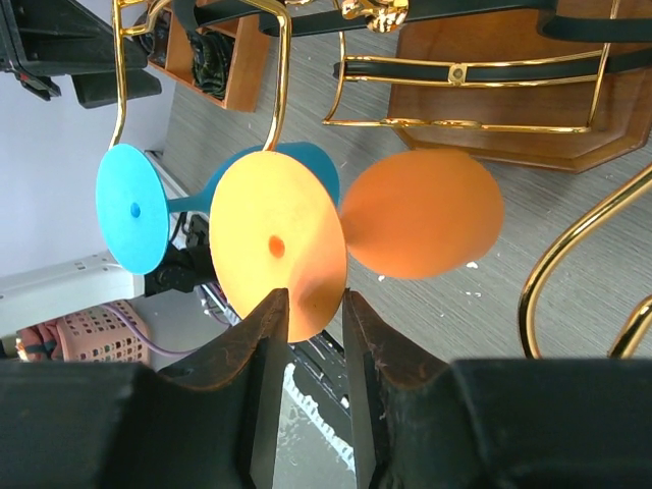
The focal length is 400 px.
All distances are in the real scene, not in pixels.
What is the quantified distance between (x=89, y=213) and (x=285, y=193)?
79.1 cm

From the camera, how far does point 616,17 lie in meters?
0.27

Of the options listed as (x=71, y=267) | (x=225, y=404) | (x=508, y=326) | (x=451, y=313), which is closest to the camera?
(x=225, y=404)

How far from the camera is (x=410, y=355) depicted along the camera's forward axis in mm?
84

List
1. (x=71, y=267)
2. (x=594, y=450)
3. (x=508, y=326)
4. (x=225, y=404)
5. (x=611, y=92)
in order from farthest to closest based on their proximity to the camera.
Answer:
(x=71, y=267) > (x=508, y=326) > (x=611, y=92) > (x=225, y=404) > (x=594, y=450)

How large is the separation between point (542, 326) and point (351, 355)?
307mm

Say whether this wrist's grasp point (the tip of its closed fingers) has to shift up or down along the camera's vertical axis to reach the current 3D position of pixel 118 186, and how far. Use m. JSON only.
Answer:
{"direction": "up", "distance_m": 0.054}

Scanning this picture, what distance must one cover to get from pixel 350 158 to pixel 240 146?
0.21 m

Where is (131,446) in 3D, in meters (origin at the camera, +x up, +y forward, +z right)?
(-0.017, 0.035, -0.017)

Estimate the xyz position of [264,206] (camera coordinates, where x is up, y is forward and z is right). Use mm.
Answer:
(17, 159, -22)

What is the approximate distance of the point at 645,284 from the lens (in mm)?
294

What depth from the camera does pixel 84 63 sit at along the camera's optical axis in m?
0.29

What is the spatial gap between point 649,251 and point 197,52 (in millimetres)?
526

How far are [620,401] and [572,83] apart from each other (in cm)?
33.5

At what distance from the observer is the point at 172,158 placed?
2.412 ft

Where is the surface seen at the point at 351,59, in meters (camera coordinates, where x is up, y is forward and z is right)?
(0.160, 0.335, 0.026)

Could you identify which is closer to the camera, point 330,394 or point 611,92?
point 611,92

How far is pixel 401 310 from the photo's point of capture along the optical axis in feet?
1.45

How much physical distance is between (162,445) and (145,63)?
331 mm

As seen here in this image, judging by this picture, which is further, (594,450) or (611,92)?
(611,92)

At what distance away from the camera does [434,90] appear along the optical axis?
0.37 m

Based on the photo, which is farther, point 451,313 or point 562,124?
point 451,313

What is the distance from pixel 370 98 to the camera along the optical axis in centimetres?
43.1

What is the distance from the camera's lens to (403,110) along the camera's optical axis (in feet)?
1.28

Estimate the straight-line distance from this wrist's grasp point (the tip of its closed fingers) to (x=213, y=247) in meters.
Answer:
0.06

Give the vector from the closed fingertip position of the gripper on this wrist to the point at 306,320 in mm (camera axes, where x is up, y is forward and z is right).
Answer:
(-9, 4, -3)

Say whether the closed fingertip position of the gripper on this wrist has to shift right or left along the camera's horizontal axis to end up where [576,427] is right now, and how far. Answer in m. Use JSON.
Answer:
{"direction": "right", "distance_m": 0.022}
